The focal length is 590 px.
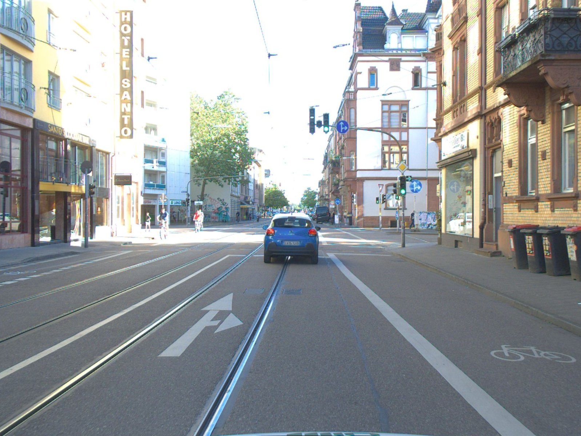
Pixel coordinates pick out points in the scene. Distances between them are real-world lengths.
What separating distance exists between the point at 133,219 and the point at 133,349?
35.3 metres

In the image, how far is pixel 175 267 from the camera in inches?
672

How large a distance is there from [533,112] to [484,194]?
4.22 metres

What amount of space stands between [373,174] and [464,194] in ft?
115

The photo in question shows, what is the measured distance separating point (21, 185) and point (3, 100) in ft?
11.6

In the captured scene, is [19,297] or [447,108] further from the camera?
[447,108]

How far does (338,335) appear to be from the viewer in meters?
7.42

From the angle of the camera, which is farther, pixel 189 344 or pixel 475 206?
pixel 475 206

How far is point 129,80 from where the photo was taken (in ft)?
119

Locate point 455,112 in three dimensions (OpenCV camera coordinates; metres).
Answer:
(6.63, -4.05, 23.35)

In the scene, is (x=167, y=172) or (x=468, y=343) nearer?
(x=468, y=343)

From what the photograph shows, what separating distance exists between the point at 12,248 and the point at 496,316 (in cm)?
2000

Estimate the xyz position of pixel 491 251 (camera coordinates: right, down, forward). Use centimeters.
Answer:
(628, 98, 1817)

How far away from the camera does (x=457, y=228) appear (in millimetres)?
23301

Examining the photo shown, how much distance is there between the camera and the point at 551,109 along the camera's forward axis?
14.7 m

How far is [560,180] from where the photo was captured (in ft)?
47.7

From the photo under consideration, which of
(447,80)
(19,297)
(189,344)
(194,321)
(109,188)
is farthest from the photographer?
(109,188)

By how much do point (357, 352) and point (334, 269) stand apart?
9329 millimetres

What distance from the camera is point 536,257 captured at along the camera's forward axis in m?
13.6

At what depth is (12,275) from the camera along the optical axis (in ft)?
49.9

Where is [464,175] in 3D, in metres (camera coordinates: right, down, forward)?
(7.41, -1.72, 24.76)

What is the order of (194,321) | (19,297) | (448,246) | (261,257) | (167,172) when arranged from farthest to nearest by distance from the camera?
1. (167,172)
2. (448,246)
3. (261,257)
4. (19,297)
5. (194,321)

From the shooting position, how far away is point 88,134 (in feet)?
103
